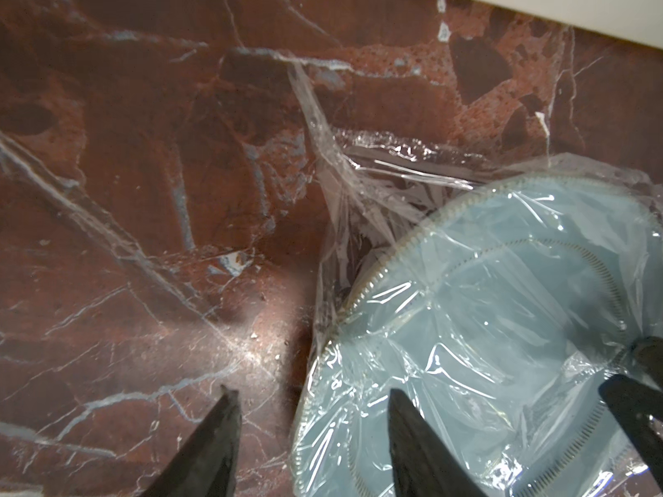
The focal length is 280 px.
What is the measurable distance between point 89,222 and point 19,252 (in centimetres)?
2.5

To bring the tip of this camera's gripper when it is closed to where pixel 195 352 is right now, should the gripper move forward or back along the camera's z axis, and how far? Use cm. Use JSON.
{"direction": "forward", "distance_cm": 2.2}

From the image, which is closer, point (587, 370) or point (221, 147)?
point (221, 147)

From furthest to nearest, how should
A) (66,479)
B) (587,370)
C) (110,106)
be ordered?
(587,370) → (66,479) → (110,106)

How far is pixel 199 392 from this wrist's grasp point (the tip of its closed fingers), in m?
0.061

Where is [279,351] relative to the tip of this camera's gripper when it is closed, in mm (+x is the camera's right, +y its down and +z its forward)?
(-18, -5, 33)

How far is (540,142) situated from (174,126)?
161 millimetres

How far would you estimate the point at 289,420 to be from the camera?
139 mm

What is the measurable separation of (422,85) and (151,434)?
18.4cm

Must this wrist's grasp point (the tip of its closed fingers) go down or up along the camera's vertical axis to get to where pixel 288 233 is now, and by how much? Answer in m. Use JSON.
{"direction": "up", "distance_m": 0.056}

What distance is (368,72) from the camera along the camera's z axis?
10.9 cm

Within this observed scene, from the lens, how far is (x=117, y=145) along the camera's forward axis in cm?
9.2

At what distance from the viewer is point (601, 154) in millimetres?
151

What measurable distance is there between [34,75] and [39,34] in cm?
1.2

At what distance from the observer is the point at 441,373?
0.476 ft

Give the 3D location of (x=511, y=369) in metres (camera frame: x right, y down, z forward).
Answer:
(0.097, 0.061, 0.159)

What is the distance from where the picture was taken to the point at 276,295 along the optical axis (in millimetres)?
121

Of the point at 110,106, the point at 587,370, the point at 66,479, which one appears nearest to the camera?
the point at 110,106

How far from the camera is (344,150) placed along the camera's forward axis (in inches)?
4.49

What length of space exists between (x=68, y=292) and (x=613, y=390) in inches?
9.55

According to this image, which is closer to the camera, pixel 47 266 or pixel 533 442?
pixel 47 266

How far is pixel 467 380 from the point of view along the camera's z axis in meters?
0.151

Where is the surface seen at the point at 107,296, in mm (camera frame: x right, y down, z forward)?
(-87, 17, 102)

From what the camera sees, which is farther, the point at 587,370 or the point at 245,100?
the point at 587,370

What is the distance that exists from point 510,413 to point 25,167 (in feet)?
0.807

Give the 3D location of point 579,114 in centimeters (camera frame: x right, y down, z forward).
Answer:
(11.8, -6.0, 14.1)

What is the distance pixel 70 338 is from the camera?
4.01 inches
